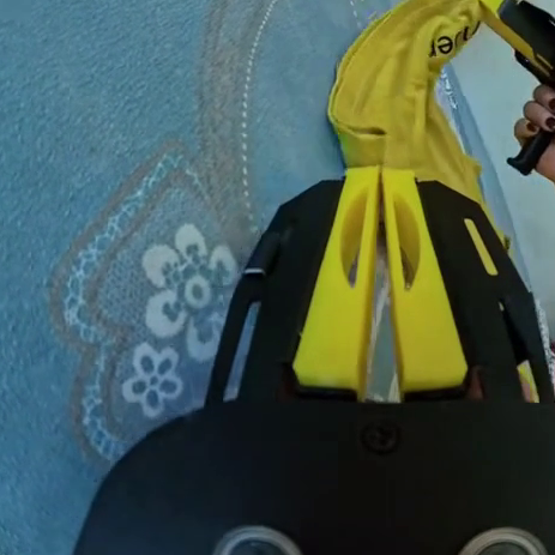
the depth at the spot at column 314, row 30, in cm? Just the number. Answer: 18.7
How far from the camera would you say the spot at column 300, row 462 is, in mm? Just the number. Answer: 55
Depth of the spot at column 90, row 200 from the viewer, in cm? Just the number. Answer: 9.0
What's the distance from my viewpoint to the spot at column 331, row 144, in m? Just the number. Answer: 0.186
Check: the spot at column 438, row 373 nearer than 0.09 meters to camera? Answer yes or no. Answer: yes
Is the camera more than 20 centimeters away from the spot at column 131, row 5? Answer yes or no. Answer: no
